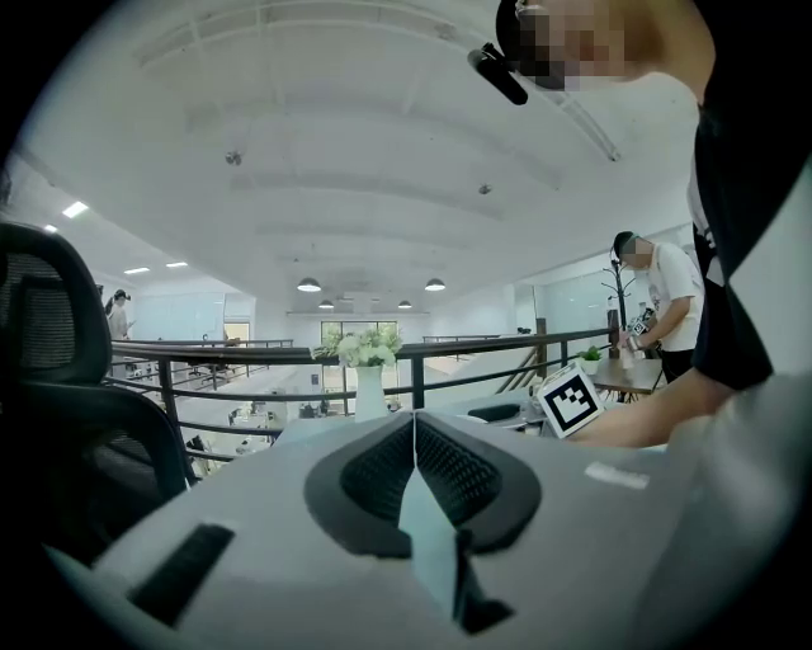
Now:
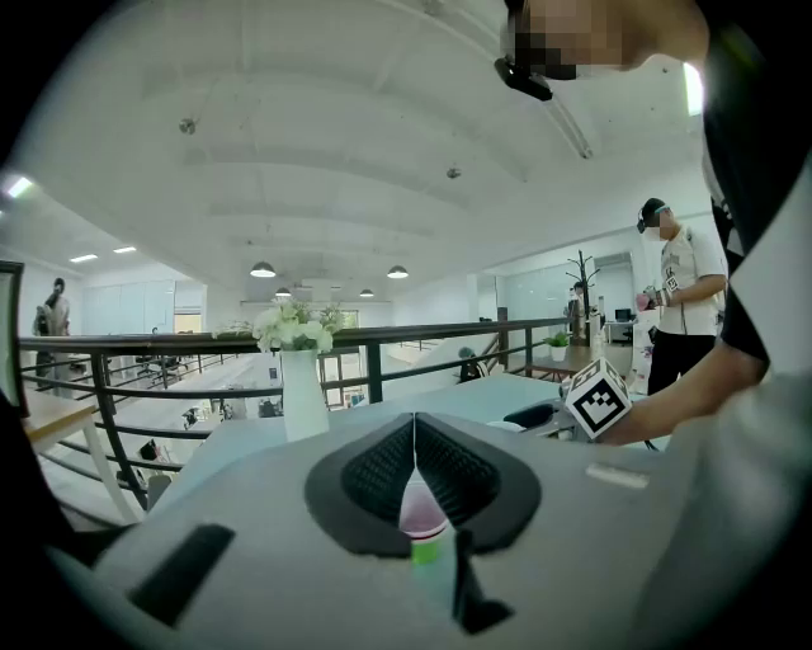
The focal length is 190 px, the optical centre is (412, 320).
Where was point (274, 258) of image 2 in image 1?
[319, 273]
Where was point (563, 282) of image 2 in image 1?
[602, 291]
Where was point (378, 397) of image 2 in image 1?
[420, 405]
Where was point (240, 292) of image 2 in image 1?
[286, 304]
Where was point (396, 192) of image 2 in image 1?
[431, 208]
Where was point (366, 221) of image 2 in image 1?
[403, 237]
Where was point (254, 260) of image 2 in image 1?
[300, 276]
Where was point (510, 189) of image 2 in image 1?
[542, 198]
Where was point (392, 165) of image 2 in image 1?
[425, 184]
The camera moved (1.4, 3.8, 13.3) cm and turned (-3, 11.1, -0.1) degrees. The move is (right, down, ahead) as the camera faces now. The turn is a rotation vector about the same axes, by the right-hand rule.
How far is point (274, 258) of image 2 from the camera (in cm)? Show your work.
In image 1: (319, 273)
Lens distortion: too large to triangulate
Estimated depth: about 474.7 cm
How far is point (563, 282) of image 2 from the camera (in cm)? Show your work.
In image 1: (602, 291)
Lens distortion: too large to triangulate
Estimated depth: about 372.4 cm
